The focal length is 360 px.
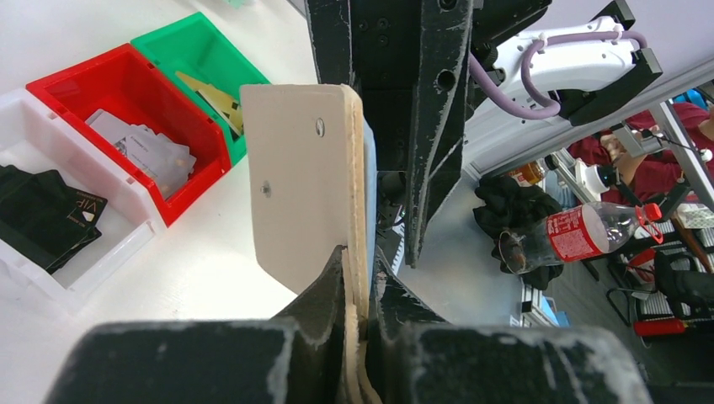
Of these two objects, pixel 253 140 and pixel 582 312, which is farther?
pixel 582 312

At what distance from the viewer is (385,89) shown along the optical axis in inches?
7.28

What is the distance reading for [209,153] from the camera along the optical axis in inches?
18.81

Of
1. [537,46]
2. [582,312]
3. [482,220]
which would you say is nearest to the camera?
[537,46]

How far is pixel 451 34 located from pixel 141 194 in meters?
0.351

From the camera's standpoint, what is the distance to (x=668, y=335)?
3.539 m

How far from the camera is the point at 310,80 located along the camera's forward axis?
70.6 centimetres

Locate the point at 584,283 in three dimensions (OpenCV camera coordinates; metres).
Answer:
(2.005, 0.725, 3.268)

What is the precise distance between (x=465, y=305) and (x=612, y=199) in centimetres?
102.6

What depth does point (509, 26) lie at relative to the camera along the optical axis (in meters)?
0.239

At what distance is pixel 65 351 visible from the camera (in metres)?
0.349

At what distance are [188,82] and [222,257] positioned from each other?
0.259 meters

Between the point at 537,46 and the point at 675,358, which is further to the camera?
the point at 675,358

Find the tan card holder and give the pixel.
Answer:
(303, 185)

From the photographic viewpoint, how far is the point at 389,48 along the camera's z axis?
174 millimetres

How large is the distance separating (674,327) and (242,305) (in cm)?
437.7

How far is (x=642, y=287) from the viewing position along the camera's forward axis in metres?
3.756

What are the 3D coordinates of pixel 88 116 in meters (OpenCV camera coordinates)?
(-0.324, -0.102, 0.427)
